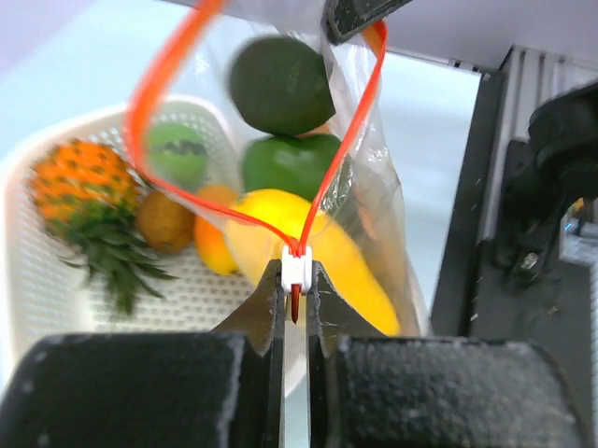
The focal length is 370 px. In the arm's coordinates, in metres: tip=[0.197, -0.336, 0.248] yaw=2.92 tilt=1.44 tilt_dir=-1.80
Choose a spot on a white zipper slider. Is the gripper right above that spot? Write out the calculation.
White zipper slider: at (296, 266)
Where the gripper would land: (297, 270)
Offset right in the picture ≈ 0.000 m
Offset up in the picture ≈ -0.010 m
Picture right, in the arm's axes = (cos(yaw), sin(yaw)) = (cos(2.92), sin(2.92)) = (-0.976, 0.220)
Picture up, in the arm's axes = (-sin(yaw), cos(yaw)) = (-0.220, -0.976)
Move = offset right × picture right + offset up × picture up = 0.000 × (-0.976, 0.220) + (-0.010) × (-0.220, -0.976) = (0.002, 0.010) m
New position = tip + move = (0.197, -0.336) + (0.002, 0.010) = (0.199, -0.326) m
Length of the move = √(0.002² + 0.010²) = 0.010 m
Lined up (within 0.02 m)? 0.010 < 0.02, so yes
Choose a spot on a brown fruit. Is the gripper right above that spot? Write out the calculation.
Brown fruit: at (166, 223)
Where the gripper would land: (297, 270)
Offset right in the picture ≈ -0.133 m
Offset up in the picture ≈ 0.132 m
Picture right, in the arm's axes = (cos(yaw), sin(yaw)) = (cos(2.92), sin(2.92)) = (-0.976, 0.220)
Picture up, in the arm's axes = (-sin(yaw), cos(yaw)) = (-0.220, -0.976)
Move = offset right × picture right + offset up × picture up = -0.133 × (-0.976, 0.220) + 0.132 × (-0.220, -0.976) = (0.101, -0.158) m
New position = tip + move = (0.197, -0.336) + (0.101, -0.158) = (0.298, -0.494) m
Length of the move = √(0.101² + (-0.158)²) = 0.188 m
Lined up (within 0.02 m)? 0.188 ≥ 0.02, so no
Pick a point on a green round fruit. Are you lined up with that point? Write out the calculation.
Green round fruit: at (178, 150)
Where the gripper would land: (297, 270)
Offset right in the picture ≈ -0.131 m
Offset up in the picture ≈ 0.216 m
Picture right, in the arm's axes = (cos(yaw), sin(yaw)) = (cos(2.92), sin(2.92)) = (-0.976, 0.220)
Picture up, in the arm's axes = (-sin(yaw), cos(yaw)) = (-0.220, -0.976)
Move = offset right × picture right + offset up × picture up = -0.131 × (-0.976, 0.220) + 0.216 × (-0.220, -0.976) = (0.080, -0.240) m
New position = tip + move = (0.197, -0.336) + (0.080, -0.240) = (0.277, -0.576) m
Length of the move = √(0.080² + (-0.240)²) = 0.253 m
Lined up (within 0.02 m)? 0.253 ≥ 0.02, so no
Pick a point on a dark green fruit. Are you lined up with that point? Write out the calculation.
Dark green fruit: at (281, 84)
Where the gripper would land: (297, 270)
Offset right in the picture ≈ -0.009 m
Offset up in the picture ≈ 0.123 m
Picture right, in the arm's axes = (cos(yaw), sin(yaw)) = (cos(2.92), sin(2.92)) = (-0.976, 0.220)
Picture up, in the arm's axes = (-sin(yaw), cos(yaw)) = (-0.220, -0.976)
Move = offset right × picture right + offset up × picture up = -0.009 × (-0.976, 0.220) + 0.123 × (-0.220, -0.976) = (-0.018, -0.122) m
New position = tip + move = (0.197, -0.336) + (-0.018, -0.122) = (0.179, -0.458) m
Length of the move = √((-0.018)² + (-0.122)²) = 0.123 m
Lined up (within 0.02 m)? 0.123 ≥ 0.02, so no
